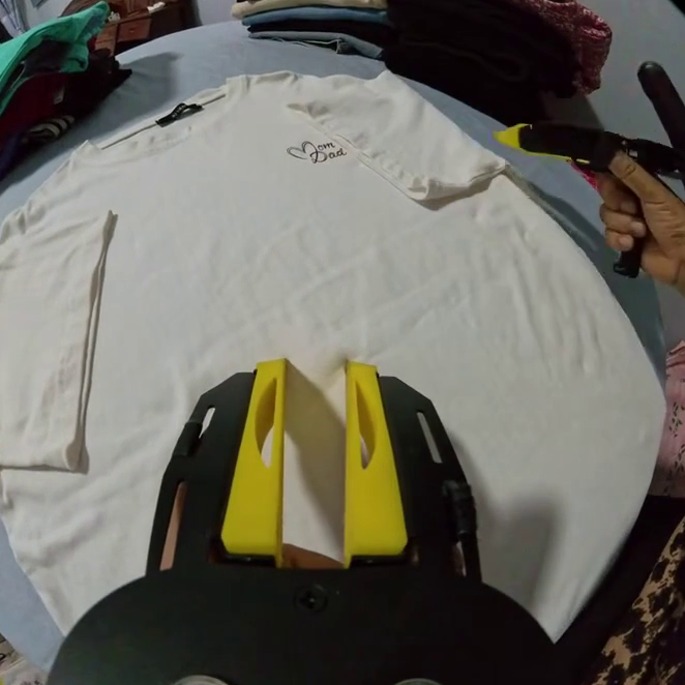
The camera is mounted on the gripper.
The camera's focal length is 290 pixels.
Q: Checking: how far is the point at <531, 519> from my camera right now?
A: 17.4 centimetres.
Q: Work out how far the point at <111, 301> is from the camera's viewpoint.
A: 18.6 centimetres.
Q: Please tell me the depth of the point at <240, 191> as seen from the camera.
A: 23.8 centimetres.
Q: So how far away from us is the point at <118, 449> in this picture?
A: 15.1 centimetres.
